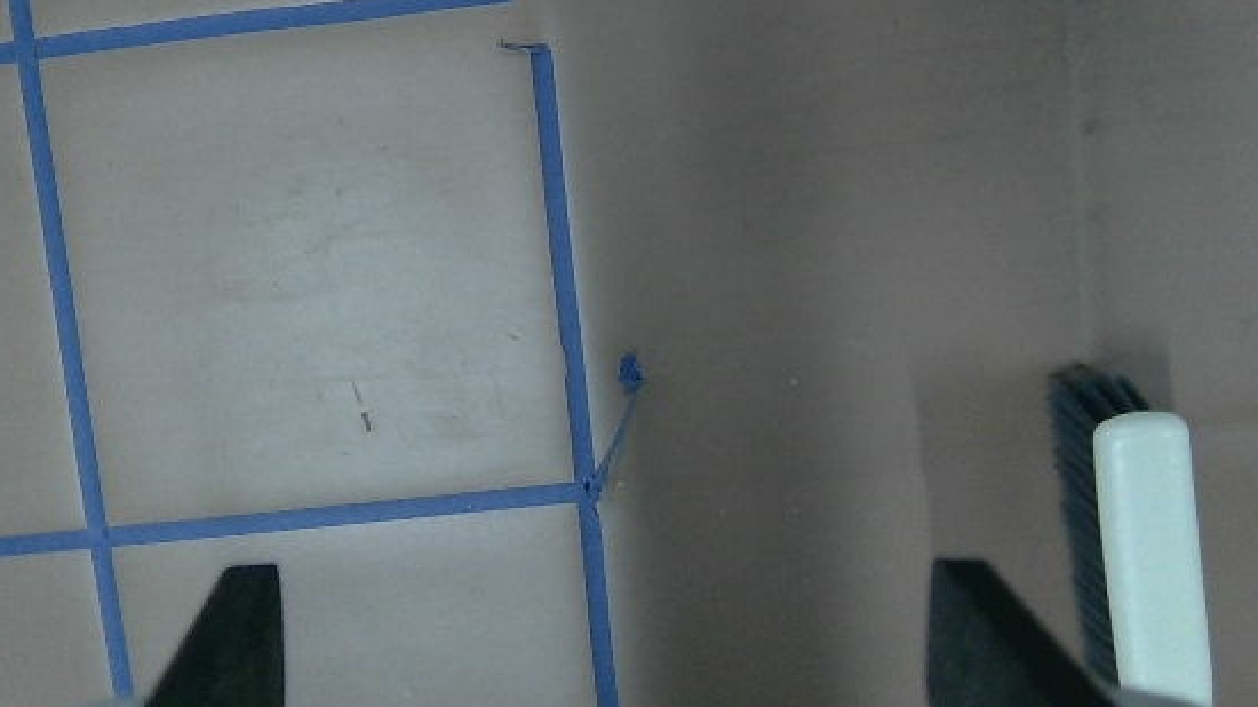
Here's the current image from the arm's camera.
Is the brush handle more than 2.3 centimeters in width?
yes
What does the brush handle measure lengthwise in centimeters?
12.3 centimeters
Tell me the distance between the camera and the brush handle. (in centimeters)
44.1 centimeters
